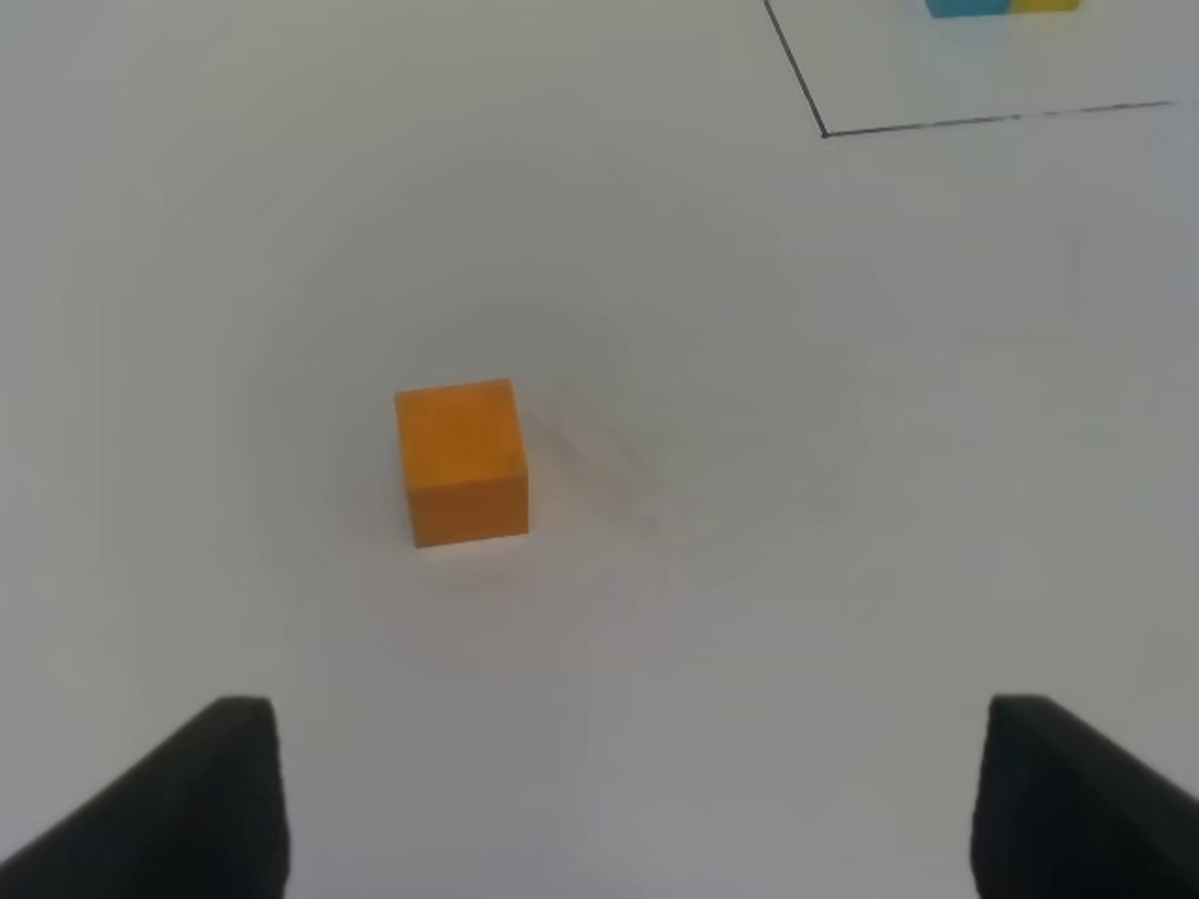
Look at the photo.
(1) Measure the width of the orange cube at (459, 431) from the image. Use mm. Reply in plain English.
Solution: The real-world width of the orange cube at (459, 431) is close to 38 mm.
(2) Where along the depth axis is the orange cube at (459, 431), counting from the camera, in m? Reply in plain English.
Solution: The orange cube at (459, 431) appears at a camera distance of 0.366 m.
